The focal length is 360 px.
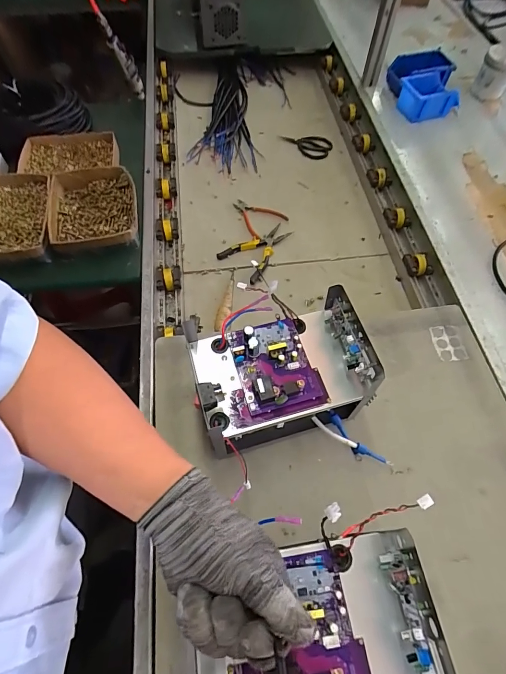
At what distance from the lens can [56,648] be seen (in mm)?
287

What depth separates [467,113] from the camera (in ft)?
3.77

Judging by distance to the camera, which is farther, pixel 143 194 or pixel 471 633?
pixel 143 194

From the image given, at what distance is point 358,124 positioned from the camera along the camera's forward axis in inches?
44.96

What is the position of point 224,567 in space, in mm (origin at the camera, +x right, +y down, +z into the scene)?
(-20, 165, 261)

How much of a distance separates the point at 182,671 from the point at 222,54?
1.65 meters

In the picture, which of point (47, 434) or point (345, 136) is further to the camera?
point (345, 136)

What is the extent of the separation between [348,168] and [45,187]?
0.81 meters

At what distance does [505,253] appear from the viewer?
80.9 centimetres

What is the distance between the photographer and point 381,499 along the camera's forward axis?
55.9 cm

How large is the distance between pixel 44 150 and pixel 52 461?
883 mm

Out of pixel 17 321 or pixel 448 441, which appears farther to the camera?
pixel 448 441

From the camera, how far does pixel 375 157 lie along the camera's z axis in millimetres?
1058

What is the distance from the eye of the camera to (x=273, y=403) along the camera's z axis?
0.48m

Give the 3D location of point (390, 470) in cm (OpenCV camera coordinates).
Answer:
(21.6, 21.2, 57.5)

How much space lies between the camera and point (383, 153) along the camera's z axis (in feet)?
3.46

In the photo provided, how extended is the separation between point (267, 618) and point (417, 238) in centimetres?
86.0

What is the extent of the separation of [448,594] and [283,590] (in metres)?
0.38

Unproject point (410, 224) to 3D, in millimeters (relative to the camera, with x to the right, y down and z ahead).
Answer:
(384, -276, 889)

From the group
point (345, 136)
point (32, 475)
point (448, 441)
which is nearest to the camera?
point (32, 475)

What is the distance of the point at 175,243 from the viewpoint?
2.806 feet

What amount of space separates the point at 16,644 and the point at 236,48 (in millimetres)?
1628

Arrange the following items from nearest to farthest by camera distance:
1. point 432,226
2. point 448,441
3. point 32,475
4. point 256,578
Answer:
1. point 256,578
2. point 32,475
3. point 448,441
4. point 432,226
